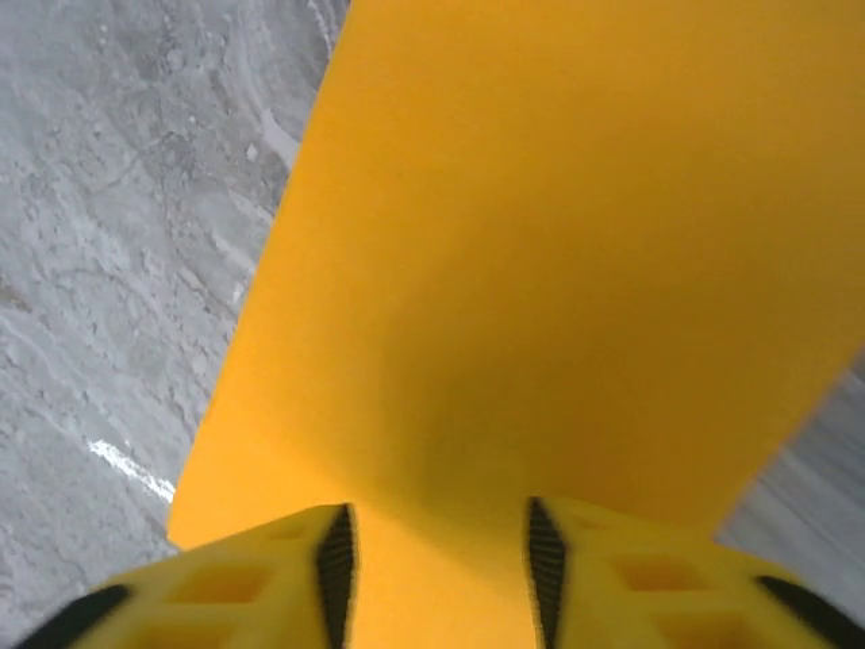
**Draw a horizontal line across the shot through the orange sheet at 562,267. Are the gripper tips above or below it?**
In the shot, the gripper tips are below the orange sheet at 562,267.

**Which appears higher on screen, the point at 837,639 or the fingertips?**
In the image, the fingertips appear higher than the point at 837,639.

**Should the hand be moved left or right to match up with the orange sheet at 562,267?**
Right, as far as I can tell.

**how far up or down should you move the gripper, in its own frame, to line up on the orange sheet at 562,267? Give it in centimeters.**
It's 4.2 cm up in the gripper's frame.

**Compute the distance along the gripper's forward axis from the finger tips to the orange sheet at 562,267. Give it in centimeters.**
1.8 cm more.

